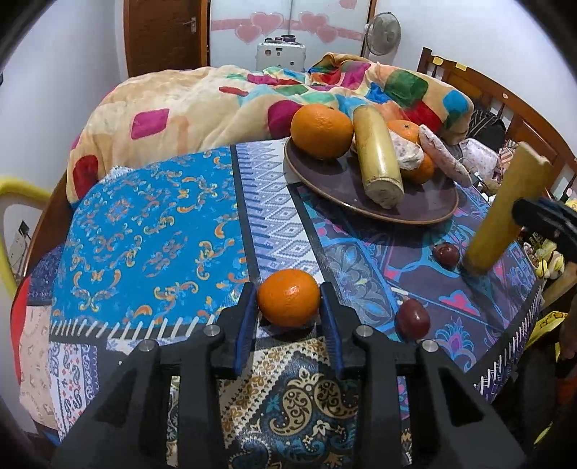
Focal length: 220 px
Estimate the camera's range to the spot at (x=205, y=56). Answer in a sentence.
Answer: The distance between the lens and the spot at (x=205, y=56) is 130.9 centimetres.
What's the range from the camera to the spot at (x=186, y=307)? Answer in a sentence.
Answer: From where the picture was taken, the spot at (x=186, y=307) is about 12.1 centimetres away.
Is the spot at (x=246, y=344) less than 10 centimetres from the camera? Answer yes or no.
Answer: Yes.
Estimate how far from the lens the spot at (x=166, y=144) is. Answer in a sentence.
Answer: The camera is separated from the spot at (x=166, y=144) by 36.4 centimetres.
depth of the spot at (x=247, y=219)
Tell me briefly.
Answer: The depth of the spot at (x=247, y=219) is 17.4 centimetres.
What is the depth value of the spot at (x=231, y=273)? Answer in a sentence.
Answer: The distance between the camera and the spot at (x=231, y=273) comes out to 14.0 centimetres.
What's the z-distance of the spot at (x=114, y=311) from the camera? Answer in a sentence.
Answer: The image puts the spot at (x=114, y=311) at a depth of 10.9 centimetres.
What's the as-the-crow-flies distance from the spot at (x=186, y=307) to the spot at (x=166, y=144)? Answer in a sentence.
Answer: The 3D distance between the spot at (x=186, y=307) and the spot at (x=166, y=144) comes to 37.3 centimetres.
